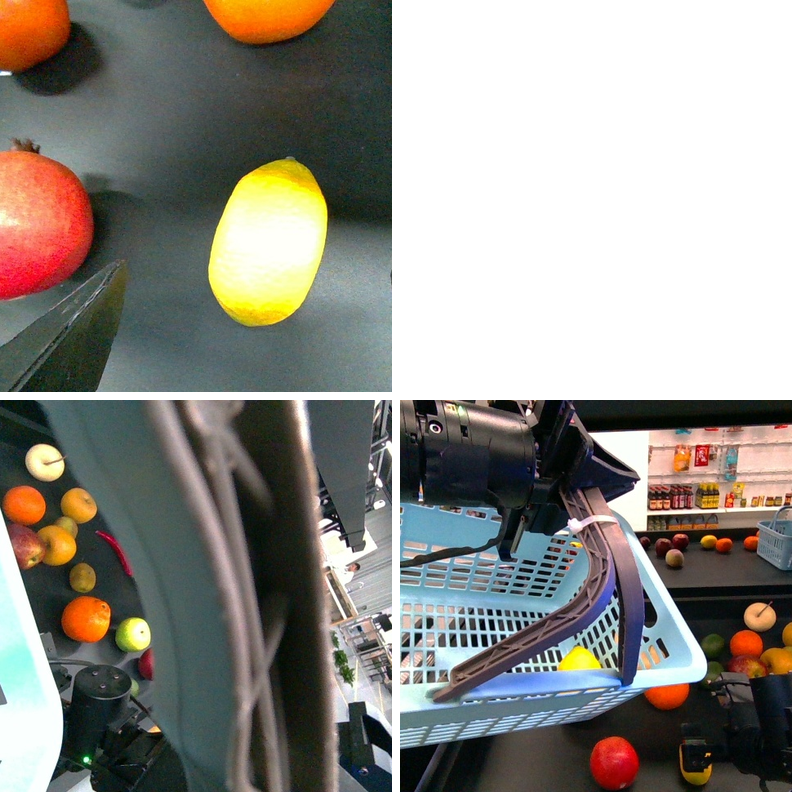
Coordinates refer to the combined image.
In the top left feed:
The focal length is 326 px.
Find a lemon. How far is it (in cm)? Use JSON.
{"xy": [269, 242], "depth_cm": 13.4}
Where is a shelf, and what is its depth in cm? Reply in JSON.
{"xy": [156, 106], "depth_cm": 24.0}
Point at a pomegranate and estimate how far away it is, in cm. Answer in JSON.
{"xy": [21, 225], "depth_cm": 14.7}
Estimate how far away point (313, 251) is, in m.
0.138
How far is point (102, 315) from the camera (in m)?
0.084
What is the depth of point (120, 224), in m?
0.214
